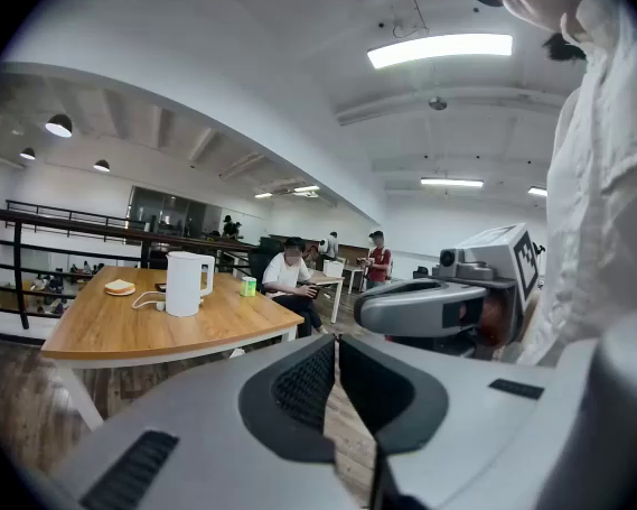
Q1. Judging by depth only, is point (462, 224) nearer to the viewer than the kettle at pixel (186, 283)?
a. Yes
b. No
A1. b.

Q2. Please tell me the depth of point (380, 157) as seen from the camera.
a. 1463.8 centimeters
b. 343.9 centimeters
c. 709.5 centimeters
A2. b.

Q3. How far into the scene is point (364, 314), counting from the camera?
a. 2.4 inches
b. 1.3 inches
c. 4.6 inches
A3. c.

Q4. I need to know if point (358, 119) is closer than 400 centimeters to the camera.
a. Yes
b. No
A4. a.

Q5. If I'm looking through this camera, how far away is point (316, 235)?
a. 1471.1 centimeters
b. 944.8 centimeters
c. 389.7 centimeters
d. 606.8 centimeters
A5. d.

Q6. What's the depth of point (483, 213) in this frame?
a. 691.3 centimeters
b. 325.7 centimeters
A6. b.

